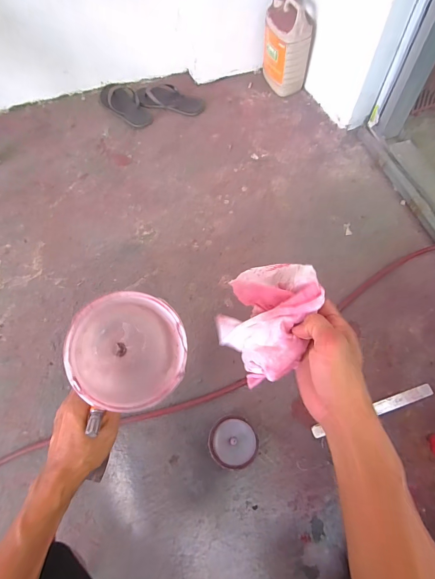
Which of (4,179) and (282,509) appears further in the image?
(4,179)

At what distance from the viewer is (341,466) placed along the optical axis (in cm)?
30.7

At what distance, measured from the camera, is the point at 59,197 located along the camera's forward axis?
1036 millimetres

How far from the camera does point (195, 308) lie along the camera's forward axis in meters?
0.831

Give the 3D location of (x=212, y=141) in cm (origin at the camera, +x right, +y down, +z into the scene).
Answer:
(-1.9, -51.4, 111.5)

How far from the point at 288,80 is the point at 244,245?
0.696 metres

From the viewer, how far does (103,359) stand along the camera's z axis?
0.347 metres

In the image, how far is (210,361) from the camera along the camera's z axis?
30.35 inches

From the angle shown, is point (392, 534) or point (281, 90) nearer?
point (392, 534)

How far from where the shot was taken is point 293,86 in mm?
1191

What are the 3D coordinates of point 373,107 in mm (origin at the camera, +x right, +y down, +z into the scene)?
(499, -585, 1044)

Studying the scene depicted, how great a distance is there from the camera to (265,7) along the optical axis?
112.7cm

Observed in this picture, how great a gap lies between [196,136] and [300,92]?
0.440 m

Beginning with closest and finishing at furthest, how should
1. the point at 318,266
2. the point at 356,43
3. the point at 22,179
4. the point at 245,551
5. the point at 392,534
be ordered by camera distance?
the point at 392,534 < the point at 245,551 < the point at 318,266 < the point at 356,43 < the point at 22,179

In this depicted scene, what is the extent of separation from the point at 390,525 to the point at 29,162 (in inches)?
52.69

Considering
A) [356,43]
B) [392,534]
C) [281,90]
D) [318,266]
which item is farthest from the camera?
[281,90]

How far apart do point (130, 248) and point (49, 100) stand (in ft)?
2.654

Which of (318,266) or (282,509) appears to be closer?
(282,509)

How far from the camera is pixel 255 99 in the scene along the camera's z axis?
121.7 centimetres

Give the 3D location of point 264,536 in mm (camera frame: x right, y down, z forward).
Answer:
(93, 490, 615)

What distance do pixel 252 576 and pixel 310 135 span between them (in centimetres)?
122.4

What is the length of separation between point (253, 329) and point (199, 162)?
2.812 ft

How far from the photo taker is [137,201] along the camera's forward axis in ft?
3.314
